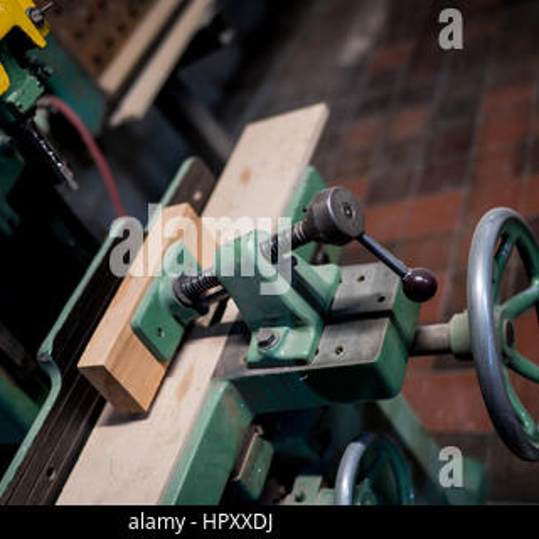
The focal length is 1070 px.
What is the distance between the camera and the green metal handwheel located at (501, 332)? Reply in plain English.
Roughly 4.0 feet.
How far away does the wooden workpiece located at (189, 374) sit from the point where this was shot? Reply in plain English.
That's 4.3 feet.
